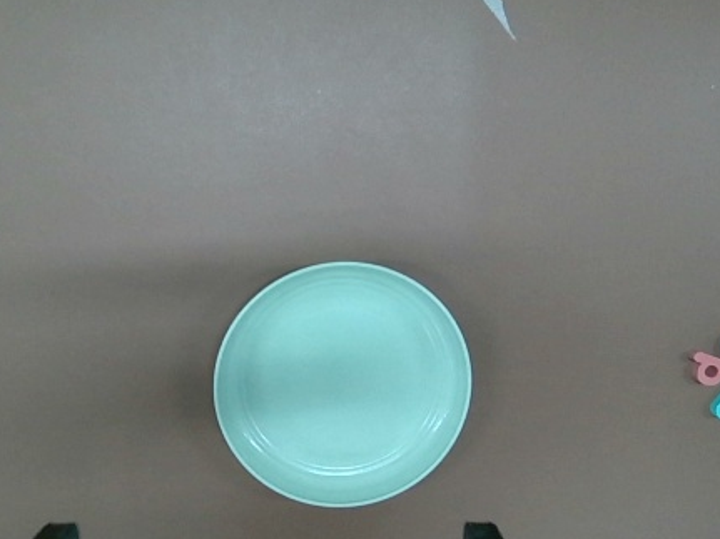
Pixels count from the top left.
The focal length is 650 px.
I'd like the distance from the camera to the green plate located at (343, 382).
=> about 51.6 cm
Camera distance of the spot at (433, 129)?
=> about 49.6 cm
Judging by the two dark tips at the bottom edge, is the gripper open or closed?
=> The gripper is open.
Tell me by how much the spot at (680, 411) is farther from the camera than the spot at (101, 289).
=> about 7.6 cm
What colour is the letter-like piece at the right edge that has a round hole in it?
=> Pink
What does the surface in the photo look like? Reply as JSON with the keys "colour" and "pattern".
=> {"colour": "greyish brown", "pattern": "plain"}
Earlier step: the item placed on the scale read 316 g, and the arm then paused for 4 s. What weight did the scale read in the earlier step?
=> The scale read 316 g.
